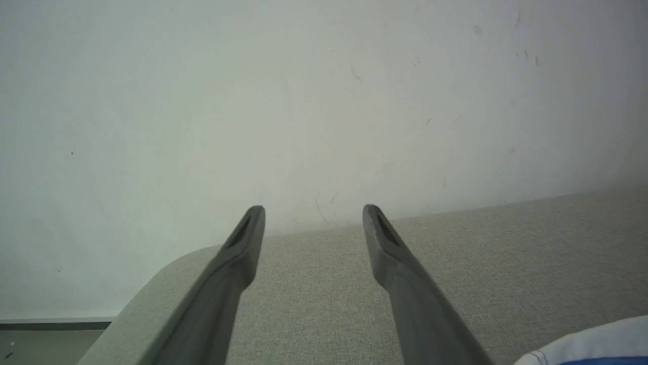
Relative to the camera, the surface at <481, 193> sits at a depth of 506 mm.
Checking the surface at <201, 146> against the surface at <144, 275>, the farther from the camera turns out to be the surface at <144, 275>.
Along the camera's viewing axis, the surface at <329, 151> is 489 mm out.
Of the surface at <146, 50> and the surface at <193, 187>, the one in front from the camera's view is the surface at <146, 50>.
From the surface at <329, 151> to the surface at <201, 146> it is 260 mm.
